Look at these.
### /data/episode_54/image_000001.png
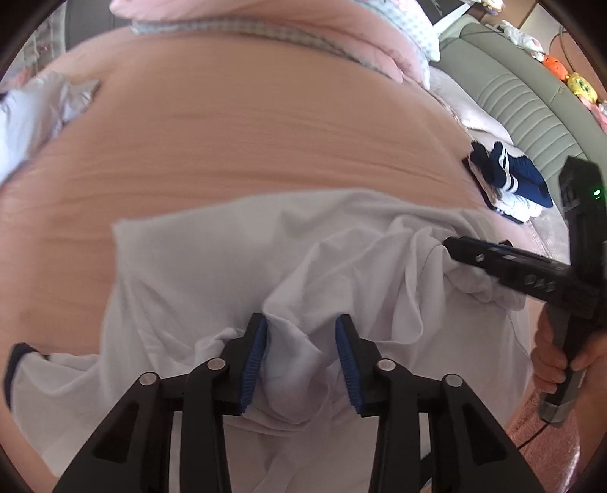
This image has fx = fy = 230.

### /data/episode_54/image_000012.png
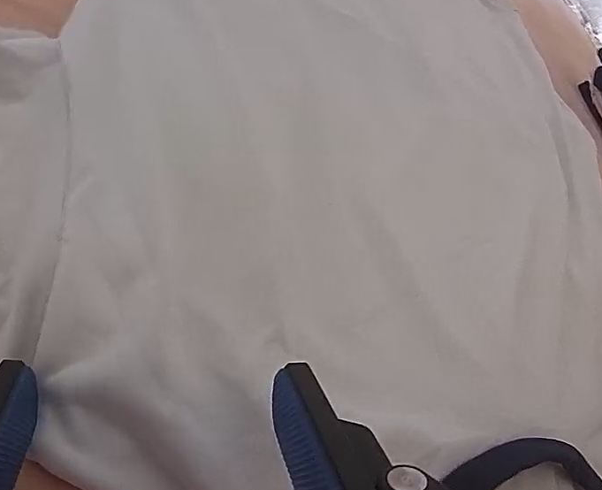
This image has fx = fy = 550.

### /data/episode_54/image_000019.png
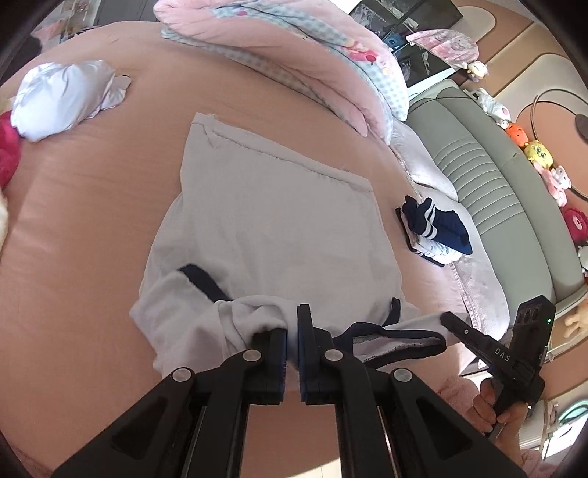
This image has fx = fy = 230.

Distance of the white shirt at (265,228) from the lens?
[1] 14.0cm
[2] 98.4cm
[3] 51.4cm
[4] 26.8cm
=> 4
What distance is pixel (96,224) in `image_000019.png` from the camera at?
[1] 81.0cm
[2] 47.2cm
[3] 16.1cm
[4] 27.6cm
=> 3
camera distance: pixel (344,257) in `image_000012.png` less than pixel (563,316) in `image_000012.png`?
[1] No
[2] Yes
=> 2
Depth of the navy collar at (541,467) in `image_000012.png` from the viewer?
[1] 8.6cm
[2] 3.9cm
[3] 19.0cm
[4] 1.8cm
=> 3
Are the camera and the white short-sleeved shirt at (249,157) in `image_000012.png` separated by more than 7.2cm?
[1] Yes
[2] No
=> 1
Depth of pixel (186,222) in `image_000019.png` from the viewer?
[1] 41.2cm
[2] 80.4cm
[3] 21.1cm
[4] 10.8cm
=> 3
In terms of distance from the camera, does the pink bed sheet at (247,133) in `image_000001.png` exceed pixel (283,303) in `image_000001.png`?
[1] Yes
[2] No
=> 1
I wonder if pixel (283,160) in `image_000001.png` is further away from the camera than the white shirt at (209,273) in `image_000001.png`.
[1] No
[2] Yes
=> 2
